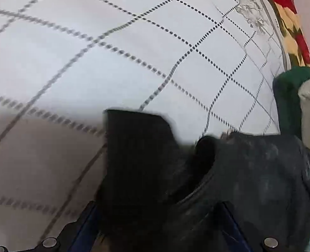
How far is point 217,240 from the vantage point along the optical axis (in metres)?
0.105

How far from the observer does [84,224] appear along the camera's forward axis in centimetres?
8.1

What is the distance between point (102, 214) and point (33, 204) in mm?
44

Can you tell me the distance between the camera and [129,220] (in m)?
0.100

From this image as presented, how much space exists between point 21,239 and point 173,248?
0.096 meters

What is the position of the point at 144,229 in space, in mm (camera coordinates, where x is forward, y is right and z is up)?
(99, -6, -57)

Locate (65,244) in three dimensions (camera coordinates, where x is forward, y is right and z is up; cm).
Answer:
(6.5, -3.8, -4.8)

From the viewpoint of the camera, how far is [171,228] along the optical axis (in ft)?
0.325

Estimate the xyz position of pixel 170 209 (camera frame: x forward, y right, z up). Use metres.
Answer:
(0.101, 0.009, -0.046)

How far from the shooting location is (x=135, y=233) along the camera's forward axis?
0.323ft

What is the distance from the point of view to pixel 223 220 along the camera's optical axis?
97 mm

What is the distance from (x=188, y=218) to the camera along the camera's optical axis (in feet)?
0.334

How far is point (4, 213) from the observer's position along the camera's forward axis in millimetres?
82

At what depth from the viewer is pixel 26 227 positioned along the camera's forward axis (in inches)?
3.53
